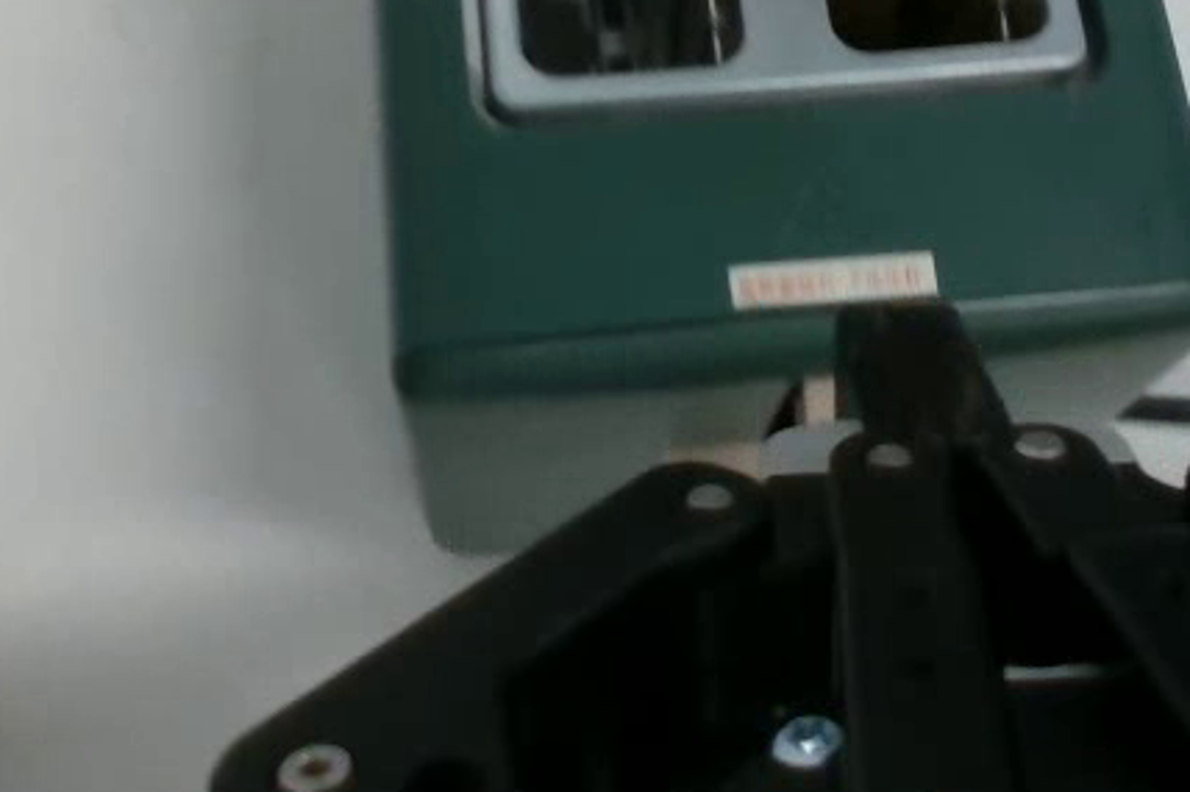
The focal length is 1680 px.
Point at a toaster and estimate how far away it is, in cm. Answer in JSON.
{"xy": [654, 170], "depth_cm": 24.6}
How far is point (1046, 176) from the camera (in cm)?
24.9
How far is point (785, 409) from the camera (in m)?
0.258
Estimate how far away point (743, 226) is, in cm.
24.3
